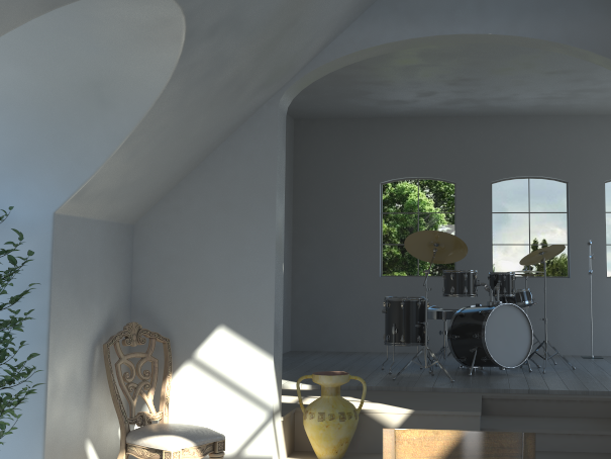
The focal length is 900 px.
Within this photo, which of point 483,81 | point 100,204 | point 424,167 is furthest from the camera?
point 424,167

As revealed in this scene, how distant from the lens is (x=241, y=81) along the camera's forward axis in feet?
18.4

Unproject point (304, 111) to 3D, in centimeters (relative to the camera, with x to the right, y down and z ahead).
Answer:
(-1, -144, 1096)

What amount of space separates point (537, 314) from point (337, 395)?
503cm

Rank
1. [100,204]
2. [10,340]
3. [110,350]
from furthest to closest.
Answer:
1. [110,350]
2. [100,204]
3. [10,340]

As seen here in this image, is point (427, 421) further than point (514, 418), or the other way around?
point (514, 418)

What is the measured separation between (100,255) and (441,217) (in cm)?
613

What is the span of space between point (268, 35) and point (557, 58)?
3686mm

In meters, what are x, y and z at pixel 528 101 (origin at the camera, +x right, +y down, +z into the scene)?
(2.55, -1.46, 10.03)

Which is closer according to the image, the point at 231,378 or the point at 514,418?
the point at 231,378

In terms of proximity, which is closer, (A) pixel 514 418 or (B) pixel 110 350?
(B) pixel 110 350

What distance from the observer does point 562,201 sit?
10915mm

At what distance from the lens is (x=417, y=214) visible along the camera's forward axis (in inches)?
444

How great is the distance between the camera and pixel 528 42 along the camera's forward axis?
606 centimetres

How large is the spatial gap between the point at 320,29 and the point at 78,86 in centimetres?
168

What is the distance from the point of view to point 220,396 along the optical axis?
20.4 ft

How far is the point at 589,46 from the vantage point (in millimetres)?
5841

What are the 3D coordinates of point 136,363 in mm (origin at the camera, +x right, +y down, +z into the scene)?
(-1156, 918, 6358)

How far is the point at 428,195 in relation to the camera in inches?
443

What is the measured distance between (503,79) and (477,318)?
2.42 m

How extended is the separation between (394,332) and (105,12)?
5.23 metres

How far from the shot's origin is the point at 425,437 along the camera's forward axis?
278 cm

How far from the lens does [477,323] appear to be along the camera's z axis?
8646 millimetres
